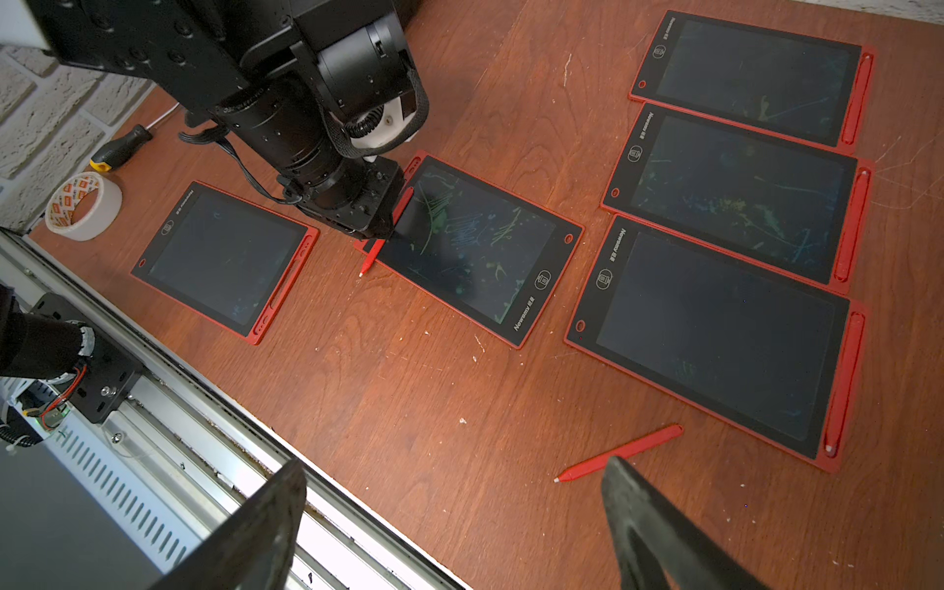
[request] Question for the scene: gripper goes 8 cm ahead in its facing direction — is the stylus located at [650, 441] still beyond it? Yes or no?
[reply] Yes
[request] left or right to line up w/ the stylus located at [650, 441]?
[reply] Right
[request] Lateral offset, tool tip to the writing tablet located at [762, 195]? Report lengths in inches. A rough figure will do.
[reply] 12 in right
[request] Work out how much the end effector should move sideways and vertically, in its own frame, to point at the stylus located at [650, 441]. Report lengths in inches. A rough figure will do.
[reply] 6 in right, then 6 in down
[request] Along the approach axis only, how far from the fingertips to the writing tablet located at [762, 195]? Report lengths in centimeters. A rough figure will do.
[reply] Approx. 28 cm
